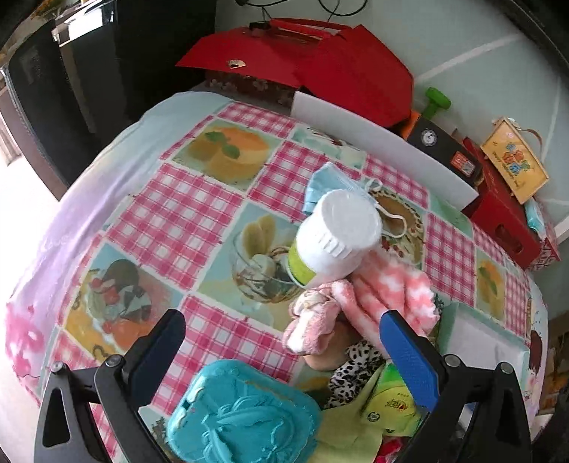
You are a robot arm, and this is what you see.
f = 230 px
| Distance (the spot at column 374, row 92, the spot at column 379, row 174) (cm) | 14.7 |
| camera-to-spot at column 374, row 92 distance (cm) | 31.5 |
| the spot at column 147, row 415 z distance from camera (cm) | 13.5 |
